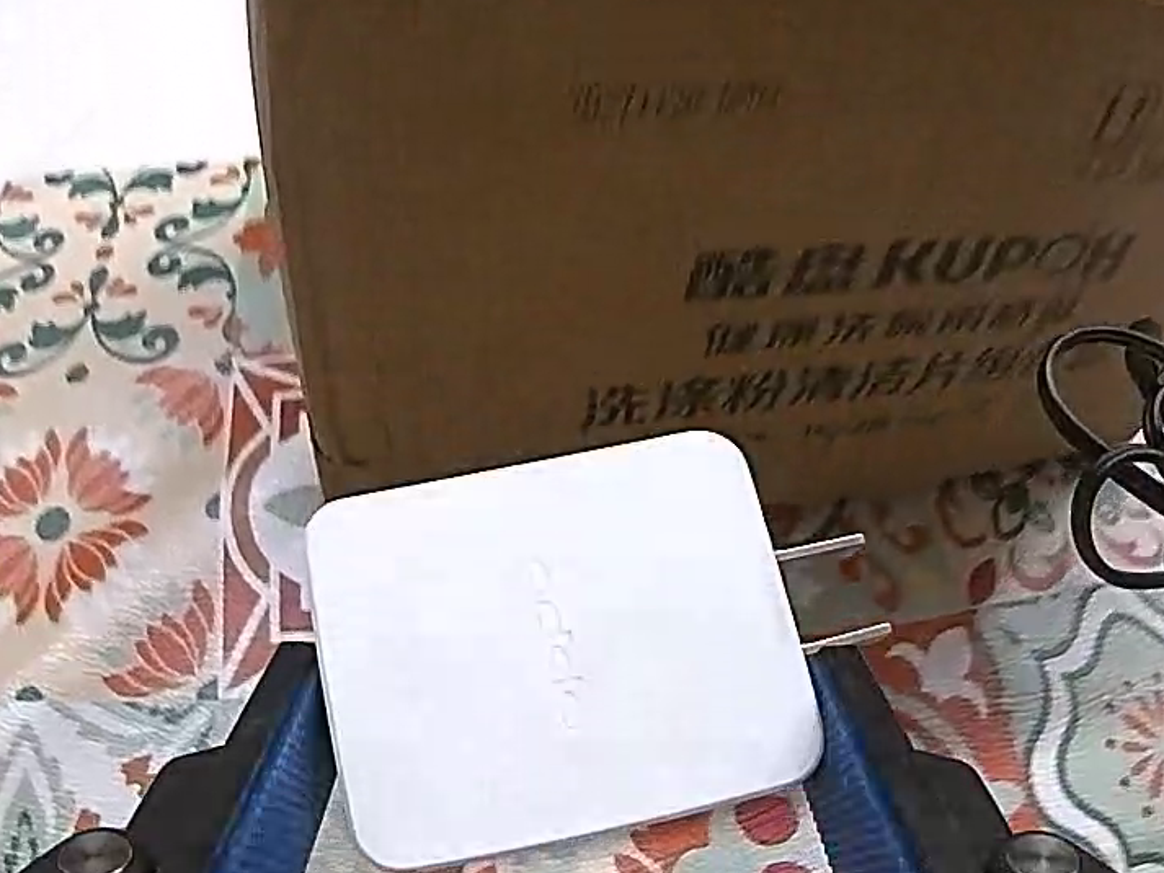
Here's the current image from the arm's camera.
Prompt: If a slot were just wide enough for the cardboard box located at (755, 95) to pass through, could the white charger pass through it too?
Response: yes

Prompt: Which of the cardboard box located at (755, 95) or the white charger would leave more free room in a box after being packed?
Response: the white charger

